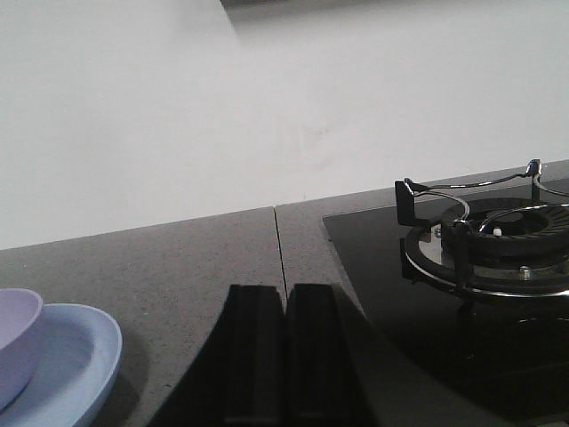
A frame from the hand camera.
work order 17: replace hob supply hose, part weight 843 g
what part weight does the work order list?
the work order lists a part weight of 843 g.
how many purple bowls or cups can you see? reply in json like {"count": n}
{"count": 1}
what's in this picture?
a speckled grey countertop with a black gas stove on the right, a purple and a blue dish on the left, and dark gripper fingers at the bottom.
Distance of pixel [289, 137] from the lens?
About 0.649 metres.
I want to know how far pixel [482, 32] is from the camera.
About 0.630 metres.
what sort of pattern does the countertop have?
fine grey speckles
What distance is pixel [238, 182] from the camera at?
About 0.662 metres.
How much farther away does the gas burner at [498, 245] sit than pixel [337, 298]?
About 0.246 metres.
